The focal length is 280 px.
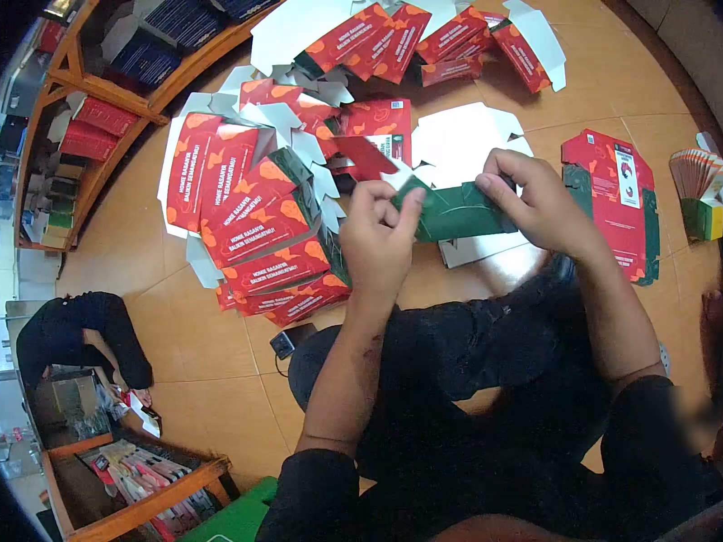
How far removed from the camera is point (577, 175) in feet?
1.504

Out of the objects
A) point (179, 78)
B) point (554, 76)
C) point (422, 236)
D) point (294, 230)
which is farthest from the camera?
point (179, 78)

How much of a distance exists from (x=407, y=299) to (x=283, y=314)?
25.1cm

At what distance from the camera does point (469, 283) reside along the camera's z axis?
55.3cm

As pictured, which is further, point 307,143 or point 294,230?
point 307,143

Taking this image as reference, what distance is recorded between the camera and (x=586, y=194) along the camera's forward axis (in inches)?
17.93

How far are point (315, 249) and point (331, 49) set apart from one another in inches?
13.23

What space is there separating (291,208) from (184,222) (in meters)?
0.168

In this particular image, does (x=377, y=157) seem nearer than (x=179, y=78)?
Yes

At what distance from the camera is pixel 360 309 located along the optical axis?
0.288m

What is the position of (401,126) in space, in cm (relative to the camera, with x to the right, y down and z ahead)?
(7.7, -29.4, 50.5)

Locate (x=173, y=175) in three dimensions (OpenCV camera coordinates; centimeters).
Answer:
(-27.0, -13.5, 31.1)

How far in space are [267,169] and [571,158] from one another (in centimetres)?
63.3

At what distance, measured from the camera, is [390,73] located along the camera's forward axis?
42.4 centimetres

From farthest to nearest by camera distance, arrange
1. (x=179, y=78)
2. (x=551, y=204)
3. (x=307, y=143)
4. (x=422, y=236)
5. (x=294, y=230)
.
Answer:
(x=179, y=78), (x=307, y=143), (x=294, y=230), (x=422, y=236), (x=551, y=204)

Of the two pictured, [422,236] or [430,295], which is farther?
[430,295]

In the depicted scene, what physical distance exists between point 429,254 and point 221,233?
1.323 ft

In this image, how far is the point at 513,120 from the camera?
19.85 inches

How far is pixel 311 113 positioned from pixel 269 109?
7.4 cm

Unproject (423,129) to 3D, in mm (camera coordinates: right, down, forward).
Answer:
(140, -331, 576)

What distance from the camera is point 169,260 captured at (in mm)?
878

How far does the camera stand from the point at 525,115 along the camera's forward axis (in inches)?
20.62

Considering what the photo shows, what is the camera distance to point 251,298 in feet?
1.452
